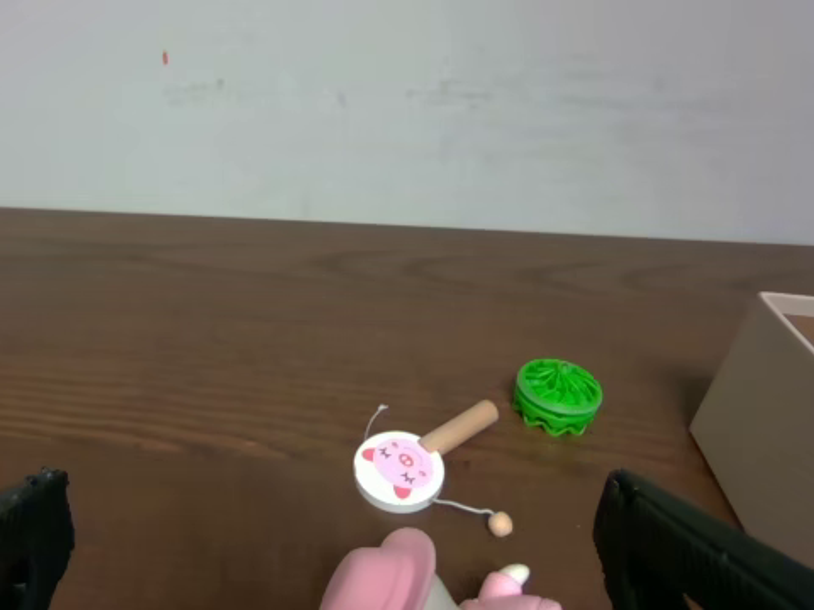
Which of the wooden handle and the pink toy at (384, 578) is closer to the fingertips of the robot arm? -> pink toy
